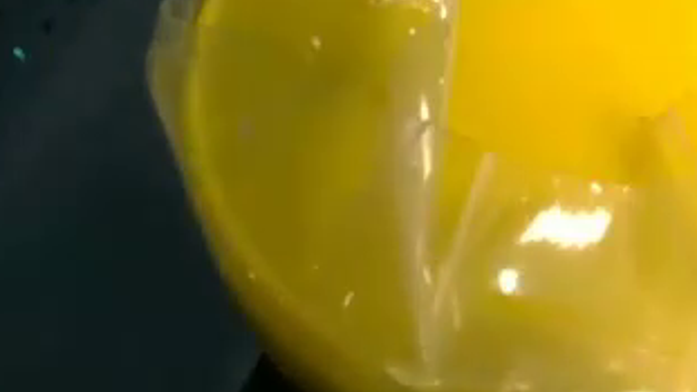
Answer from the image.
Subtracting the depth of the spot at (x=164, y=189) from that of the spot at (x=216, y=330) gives -4.8 cm.
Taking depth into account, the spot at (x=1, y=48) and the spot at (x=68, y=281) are 13.8 cm apart.
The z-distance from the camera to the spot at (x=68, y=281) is 31.9 cm.
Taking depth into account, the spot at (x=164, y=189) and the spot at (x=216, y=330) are 7.9 cm apart.
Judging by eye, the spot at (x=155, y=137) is 36.8 cm from the camera.
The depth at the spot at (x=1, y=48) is 39.0 cm.
